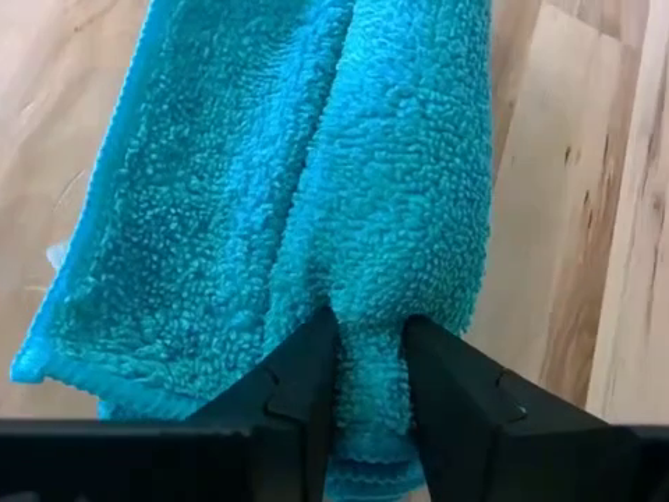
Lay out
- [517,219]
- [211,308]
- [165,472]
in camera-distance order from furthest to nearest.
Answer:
1. [517,219]
2. [211,308]
3. [165,472]

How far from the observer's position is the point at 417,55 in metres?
0.105

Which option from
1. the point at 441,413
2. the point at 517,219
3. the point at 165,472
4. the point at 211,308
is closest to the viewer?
the point at 165,472

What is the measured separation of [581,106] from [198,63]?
129mm

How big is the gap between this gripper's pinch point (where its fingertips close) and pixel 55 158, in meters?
0.097

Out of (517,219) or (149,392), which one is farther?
(517,219)

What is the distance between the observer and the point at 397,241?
94 millimetres

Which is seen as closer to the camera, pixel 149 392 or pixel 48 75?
pixel 149 392

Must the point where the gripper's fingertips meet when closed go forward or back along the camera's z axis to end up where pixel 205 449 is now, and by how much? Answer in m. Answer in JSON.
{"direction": "back", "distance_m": 0.075}

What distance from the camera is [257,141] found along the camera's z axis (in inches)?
4.31

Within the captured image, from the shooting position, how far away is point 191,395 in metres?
0.094

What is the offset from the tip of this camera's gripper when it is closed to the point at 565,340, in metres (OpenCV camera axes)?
(0.061, 0.007, 0.028)

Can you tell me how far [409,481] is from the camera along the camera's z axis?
92 millimetres

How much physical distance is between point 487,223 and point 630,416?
85 millimetres

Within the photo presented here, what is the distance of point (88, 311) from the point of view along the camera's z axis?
0.315 feet

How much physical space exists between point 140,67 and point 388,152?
0.213ft

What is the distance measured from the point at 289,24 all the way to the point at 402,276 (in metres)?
0.077

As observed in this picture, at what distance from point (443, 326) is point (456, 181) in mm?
33

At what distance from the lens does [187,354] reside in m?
0.097

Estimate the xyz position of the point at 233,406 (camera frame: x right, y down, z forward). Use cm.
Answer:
(-1.4, 2.1, 6.2)

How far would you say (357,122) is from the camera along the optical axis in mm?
101

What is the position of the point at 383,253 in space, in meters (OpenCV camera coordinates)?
(0.010, 0.000, 0.094)

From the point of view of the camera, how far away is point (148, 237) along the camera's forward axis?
103 mm

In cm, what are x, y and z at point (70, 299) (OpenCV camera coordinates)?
(-5.6, 1.0, 9.5)

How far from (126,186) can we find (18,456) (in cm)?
8.0

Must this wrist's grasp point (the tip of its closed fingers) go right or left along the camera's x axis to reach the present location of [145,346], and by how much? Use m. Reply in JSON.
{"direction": "left", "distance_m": 0.051}

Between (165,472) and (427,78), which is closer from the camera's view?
(165,472)
